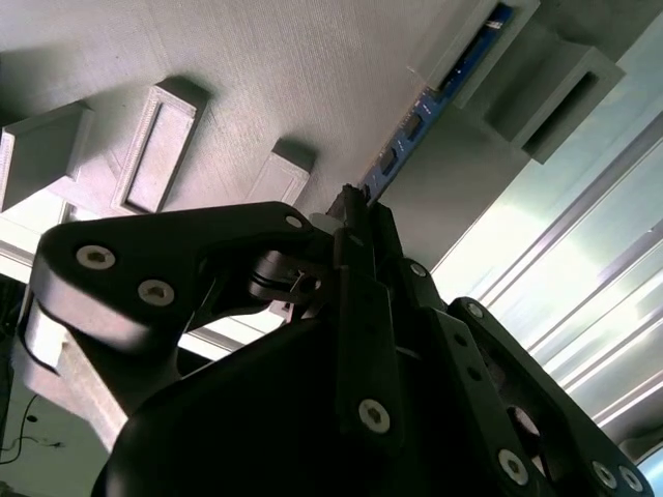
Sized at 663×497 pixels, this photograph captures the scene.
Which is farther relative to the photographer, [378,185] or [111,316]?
[378,185]

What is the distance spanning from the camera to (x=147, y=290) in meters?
0.07

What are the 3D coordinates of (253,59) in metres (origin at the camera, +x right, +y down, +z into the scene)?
(-0.028, -0.067, 0.148)

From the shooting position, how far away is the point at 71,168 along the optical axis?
172mm

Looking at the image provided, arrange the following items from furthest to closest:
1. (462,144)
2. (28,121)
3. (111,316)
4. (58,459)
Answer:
(58,459) → (462,144) → (28,121) → (111,316)

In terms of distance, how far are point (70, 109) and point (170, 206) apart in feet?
0.17

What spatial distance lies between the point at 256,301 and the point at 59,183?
0.408 ft

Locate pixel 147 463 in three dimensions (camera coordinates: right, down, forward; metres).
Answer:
(-0.024, 0.028, 0.052)

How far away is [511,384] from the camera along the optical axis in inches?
4.03

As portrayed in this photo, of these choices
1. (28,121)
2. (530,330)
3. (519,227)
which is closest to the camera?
(28,121)

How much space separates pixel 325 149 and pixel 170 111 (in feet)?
0.20

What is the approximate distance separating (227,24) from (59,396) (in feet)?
0.41

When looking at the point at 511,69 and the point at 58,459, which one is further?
the point at 58,459

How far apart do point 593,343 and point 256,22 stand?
227mm

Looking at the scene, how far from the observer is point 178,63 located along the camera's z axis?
0.15 m

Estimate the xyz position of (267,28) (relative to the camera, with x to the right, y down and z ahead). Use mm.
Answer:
(-22, -76, 142)

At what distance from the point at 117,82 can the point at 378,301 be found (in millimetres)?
132

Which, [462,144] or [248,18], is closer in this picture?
[248,18]

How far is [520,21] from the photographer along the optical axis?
0.12 m

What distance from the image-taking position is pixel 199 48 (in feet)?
0.48

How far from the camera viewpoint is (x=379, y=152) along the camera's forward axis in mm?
164

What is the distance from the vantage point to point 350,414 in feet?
0.21

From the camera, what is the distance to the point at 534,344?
0.729 feet
